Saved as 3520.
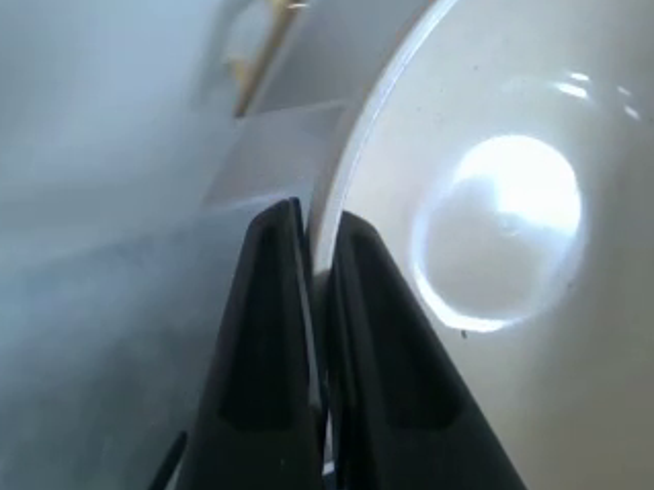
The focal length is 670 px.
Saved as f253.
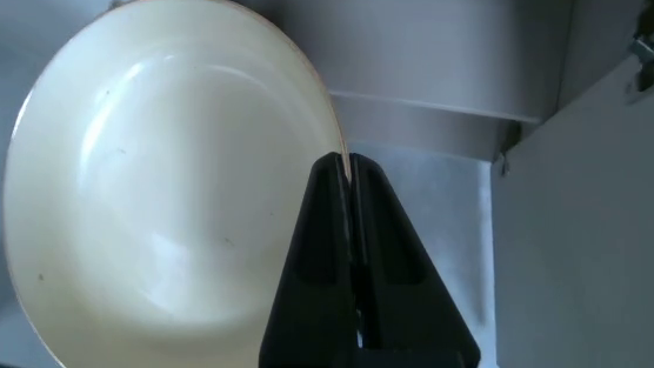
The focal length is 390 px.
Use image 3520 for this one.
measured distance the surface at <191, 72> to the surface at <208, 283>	611 mm
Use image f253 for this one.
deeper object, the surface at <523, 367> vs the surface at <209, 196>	the surface at <523, 367>
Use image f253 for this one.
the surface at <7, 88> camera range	627 mm
